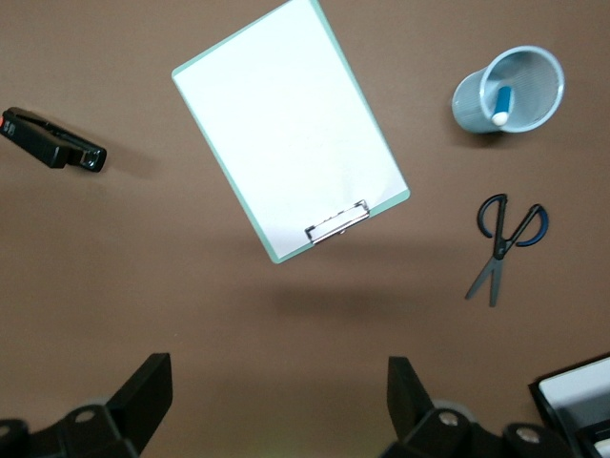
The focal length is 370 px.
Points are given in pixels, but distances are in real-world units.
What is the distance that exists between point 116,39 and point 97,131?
130mm

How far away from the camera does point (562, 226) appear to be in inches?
20.28

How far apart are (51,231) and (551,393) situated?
31.05 inches

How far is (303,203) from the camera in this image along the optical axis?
0.530m

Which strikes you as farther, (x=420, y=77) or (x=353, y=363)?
(x=353, y=363)

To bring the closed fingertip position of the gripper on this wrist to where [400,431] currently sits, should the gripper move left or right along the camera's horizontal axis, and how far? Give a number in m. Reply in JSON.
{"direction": "right", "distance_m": 0.044}

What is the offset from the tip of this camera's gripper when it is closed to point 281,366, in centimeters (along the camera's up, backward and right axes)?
(-15.4, -41.3, -2.9)

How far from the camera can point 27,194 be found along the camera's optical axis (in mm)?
554

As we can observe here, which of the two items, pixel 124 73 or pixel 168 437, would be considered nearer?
pixel 124 73

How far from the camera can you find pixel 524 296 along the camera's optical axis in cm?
53.5

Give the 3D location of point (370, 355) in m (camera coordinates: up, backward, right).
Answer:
(-0.191, -0.565, 0.097)

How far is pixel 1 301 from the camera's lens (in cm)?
58.6

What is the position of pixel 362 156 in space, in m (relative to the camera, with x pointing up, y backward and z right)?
(0.103, -0.515, 0.077)

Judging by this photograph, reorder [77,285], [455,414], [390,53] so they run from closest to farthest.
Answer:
1. [455,414]
2. [390,53]
3. [77,285]

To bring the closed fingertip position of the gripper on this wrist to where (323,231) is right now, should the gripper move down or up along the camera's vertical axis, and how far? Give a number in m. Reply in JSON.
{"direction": "up", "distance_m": 0.059}

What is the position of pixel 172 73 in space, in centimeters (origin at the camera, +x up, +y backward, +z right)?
(21.9, -51.2, -18.7)

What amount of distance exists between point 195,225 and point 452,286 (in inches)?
15.29

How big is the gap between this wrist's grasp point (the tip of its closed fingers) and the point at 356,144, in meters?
0.400

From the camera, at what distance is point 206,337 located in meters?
0.576

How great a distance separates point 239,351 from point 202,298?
0.103m

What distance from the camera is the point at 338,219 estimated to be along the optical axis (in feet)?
1.730

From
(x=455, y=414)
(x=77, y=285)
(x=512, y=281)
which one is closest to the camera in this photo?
(x=455, y=414)

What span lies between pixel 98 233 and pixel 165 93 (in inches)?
9.21

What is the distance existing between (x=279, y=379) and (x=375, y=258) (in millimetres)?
244

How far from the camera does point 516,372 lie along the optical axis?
1.821 ft

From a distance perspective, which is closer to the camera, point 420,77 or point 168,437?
point 420,77

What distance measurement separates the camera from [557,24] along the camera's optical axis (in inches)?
18.67
